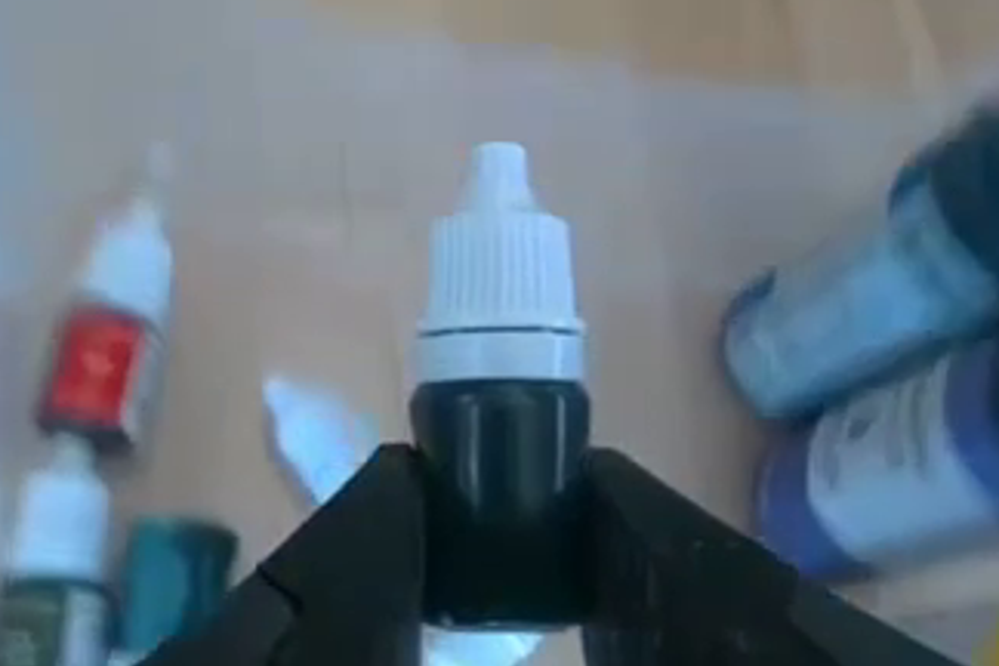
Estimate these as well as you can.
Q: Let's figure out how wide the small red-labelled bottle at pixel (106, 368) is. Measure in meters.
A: 0.018m
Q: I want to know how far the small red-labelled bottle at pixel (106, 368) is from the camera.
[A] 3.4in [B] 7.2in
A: B
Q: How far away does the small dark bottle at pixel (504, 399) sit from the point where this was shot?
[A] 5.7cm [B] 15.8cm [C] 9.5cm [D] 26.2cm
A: C
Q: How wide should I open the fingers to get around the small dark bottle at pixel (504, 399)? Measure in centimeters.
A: 1.6cm
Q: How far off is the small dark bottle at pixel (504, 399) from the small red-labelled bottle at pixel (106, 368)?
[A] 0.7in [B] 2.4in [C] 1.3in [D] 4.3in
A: D
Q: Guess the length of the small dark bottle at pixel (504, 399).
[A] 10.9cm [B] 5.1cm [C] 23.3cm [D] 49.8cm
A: B
